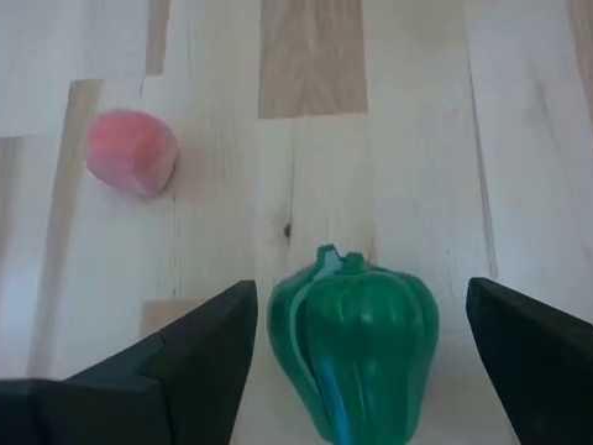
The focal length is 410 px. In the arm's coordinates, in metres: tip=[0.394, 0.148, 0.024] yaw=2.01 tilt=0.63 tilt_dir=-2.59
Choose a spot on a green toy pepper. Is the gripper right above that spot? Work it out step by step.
Green toy pepper: at (353, 340)
Spot straight below the gripper: (363, 292)
Gap right in the picture ~ -0.003 m
Gap up in the picture ~ -0.012 m
Picture right, in the arm's axes = (cos(yaw), sin(yaw)) = (cos(2.01), sin(2.01)) = (-0.425, 0.905)
Picture up, in the arm's axes = (-sin(yaw), cos(yaw)) = (-0.905, -0.425)
Move = gap right * picture right + gap up * picture up = -0.003 * (-0.425, 0.905) + (-0.012) * (-0.905, -0.425) = (0.012, 0.002) m
Goal = tip + move = (0.394, 0.148) + (0.012, 0.002) = (0.406, 0.150) m
Length of the move = sqrt(0.012**2 + 0.002**2) = 0.012 m
Lined up (within 0.02 m)? 0.012 < 0.02, so yes
